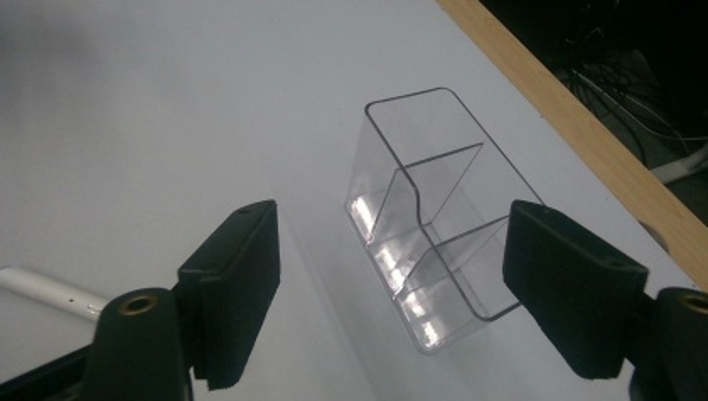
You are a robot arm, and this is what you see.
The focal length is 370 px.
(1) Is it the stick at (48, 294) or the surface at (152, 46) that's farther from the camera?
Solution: the surface at (152, 46)
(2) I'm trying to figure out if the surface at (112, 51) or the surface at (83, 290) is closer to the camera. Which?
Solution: the surface at (83, 290)
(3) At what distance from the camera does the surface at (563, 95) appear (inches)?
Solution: 17.8 inches
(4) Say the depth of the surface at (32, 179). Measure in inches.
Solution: 10.0 inches
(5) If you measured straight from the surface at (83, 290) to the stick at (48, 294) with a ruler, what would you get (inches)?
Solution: 0.6 inches
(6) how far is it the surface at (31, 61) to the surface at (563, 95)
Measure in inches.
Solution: 21.9 inches
